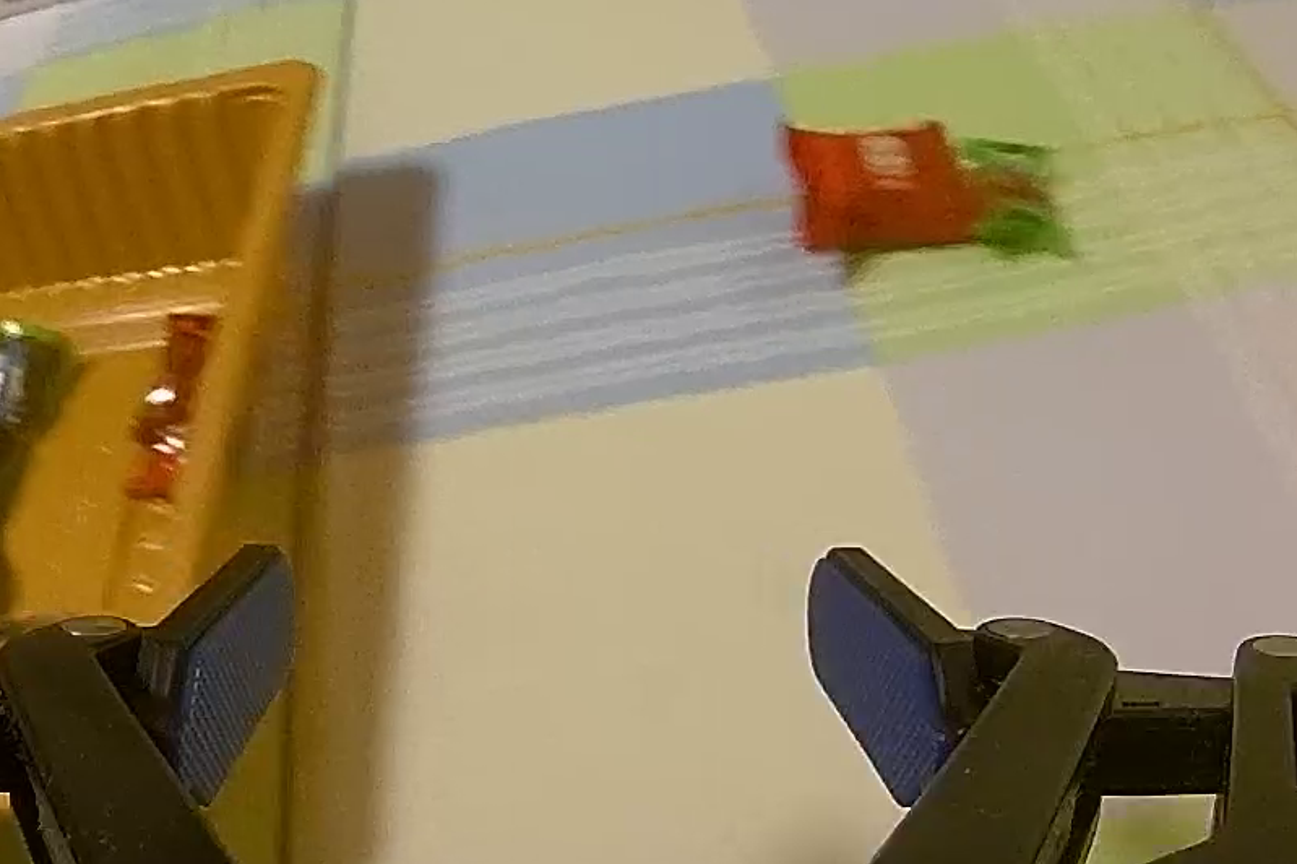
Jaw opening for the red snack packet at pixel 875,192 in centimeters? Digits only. 3.6
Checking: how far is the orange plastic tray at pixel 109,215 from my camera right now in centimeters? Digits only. 43.1
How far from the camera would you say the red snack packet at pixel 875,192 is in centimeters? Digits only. 35.2
